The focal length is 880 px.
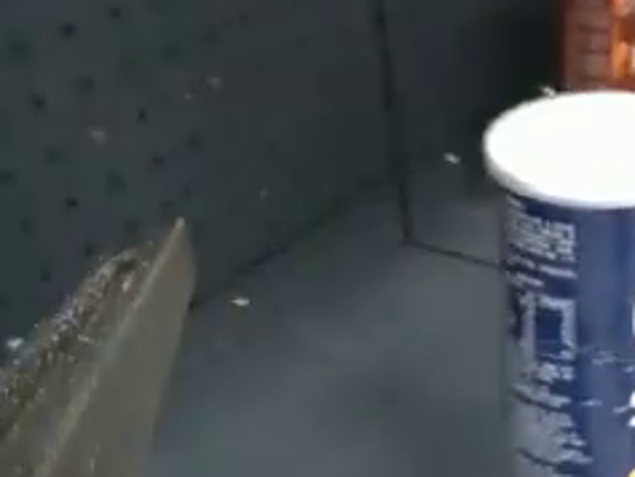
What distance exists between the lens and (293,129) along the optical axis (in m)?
0.535

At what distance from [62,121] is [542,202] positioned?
0.803 ft

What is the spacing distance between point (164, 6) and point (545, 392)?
0.274m

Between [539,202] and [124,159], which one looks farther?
[124,159]

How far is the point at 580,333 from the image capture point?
0.278 m

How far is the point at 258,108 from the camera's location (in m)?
0.511

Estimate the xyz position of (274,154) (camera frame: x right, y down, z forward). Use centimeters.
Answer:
(-2.3, -4.8, 52.8)

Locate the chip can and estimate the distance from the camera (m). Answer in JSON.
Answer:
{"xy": [604, 360], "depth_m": 0.278}

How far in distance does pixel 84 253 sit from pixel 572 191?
26.6 centimetres

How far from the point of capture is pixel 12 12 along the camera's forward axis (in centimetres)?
39.8

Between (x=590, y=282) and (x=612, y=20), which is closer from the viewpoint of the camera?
(x=590, y=282)

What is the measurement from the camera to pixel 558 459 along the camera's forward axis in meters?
0.298

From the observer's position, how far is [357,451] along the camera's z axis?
0.421m

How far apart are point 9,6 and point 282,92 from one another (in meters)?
0.166

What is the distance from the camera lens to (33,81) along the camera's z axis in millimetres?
412

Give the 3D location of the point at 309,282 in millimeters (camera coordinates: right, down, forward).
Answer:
(-3, 28, 540)

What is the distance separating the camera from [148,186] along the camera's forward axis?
0.468 meters
